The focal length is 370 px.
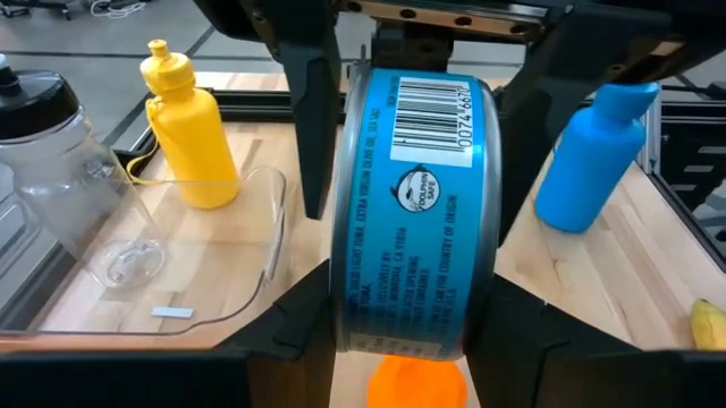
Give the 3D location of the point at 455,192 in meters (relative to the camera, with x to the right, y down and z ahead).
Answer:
(0.018, -0.003, 0.074)

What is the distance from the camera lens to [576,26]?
4.12 inches

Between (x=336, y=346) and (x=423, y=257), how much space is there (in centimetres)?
3.3

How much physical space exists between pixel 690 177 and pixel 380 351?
0.81m

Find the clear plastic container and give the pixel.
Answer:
(216, 265)

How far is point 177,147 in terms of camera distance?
0.40m

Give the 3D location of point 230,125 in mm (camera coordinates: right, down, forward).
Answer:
(-224, -136, 607)

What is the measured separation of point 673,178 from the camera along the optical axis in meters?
0.65

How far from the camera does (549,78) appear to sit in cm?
11.4

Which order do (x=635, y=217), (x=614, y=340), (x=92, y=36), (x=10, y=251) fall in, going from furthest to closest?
(x=92, y=36) > (x=635, y=217) > (x=10, y=251) > (x=614, y=340)

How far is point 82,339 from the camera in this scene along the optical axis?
271mm

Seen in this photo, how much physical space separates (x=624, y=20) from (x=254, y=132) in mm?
558

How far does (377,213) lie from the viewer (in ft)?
0.25

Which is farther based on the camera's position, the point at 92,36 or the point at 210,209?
the point at 92,36

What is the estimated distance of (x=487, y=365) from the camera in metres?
0.08

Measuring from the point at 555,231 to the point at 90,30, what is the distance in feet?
13.51

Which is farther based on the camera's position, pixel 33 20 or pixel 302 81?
pixel 33 20

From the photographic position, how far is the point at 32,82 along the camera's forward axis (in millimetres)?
261
